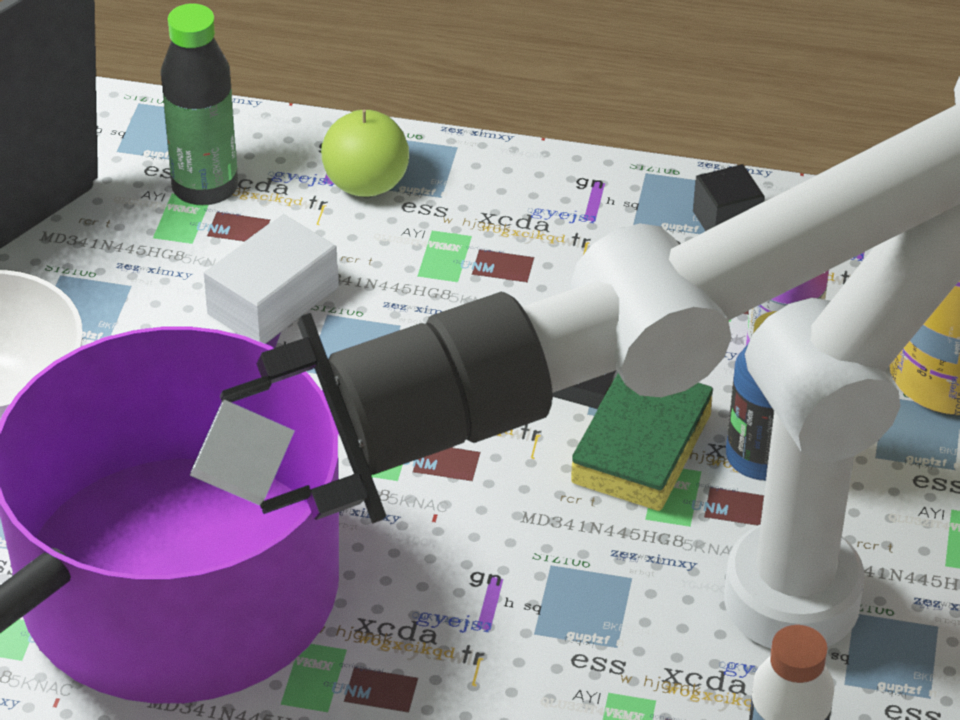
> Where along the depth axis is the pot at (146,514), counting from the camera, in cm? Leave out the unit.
169
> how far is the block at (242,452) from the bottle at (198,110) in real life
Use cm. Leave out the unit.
52
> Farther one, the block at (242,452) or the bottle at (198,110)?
bottle
